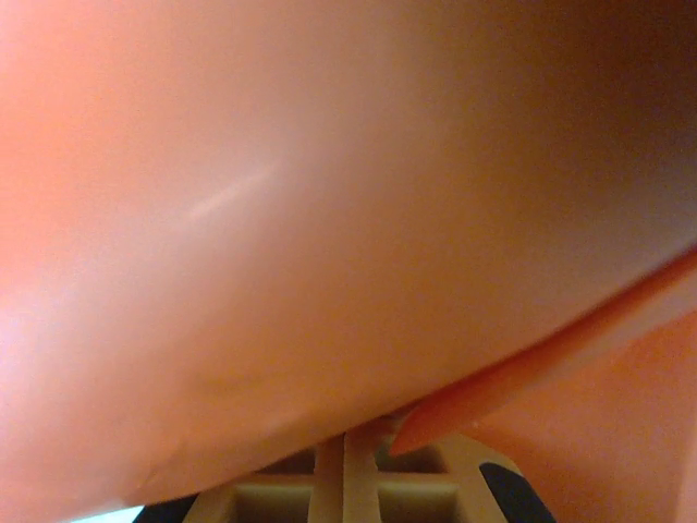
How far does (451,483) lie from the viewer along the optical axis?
0.06 meters

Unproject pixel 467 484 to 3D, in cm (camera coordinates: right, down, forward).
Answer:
(1.7, 3.1, 5.9)

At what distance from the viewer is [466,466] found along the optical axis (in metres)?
0.06

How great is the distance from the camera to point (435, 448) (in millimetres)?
70

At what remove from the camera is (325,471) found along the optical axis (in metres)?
0.06

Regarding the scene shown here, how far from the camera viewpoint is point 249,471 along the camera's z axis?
0.208 feet

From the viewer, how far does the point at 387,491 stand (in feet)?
0.19

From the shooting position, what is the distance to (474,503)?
55 mm

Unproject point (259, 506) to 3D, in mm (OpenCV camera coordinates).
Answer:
(-12, 35, 61)

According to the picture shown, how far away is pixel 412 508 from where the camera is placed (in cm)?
6.1

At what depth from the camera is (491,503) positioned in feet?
0.18

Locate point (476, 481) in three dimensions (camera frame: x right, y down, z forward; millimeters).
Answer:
(18, 31, 60)
